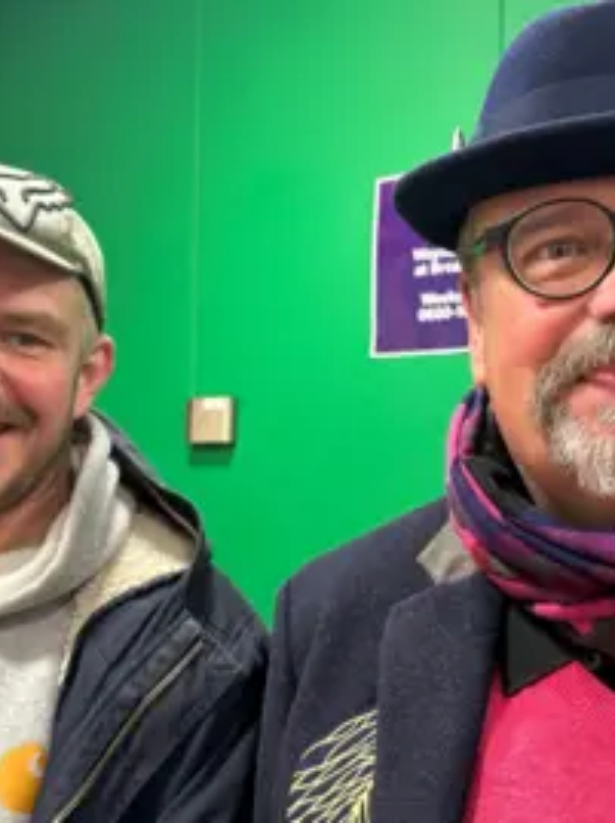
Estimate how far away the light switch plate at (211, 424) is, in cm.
243.2
